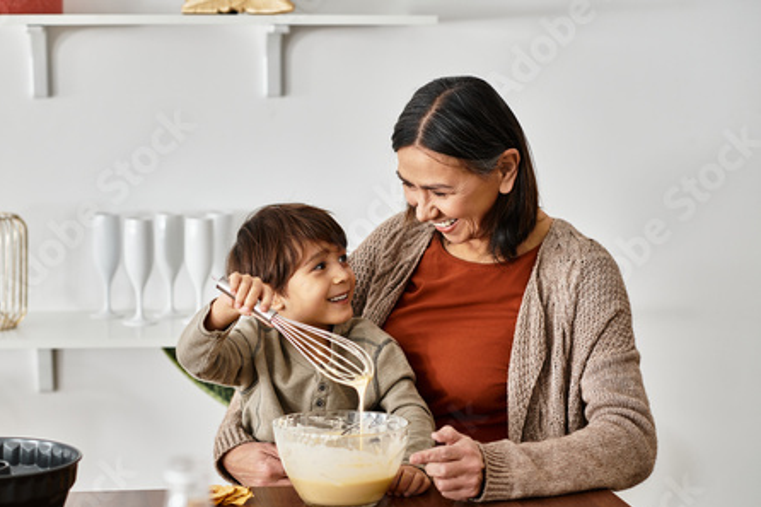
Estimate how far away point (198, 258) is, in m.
2.820
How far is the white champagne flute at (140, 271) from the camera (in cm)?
284.1
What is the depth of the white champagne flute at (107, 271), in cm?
285.5
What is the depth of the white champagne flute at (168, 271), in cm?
286.1
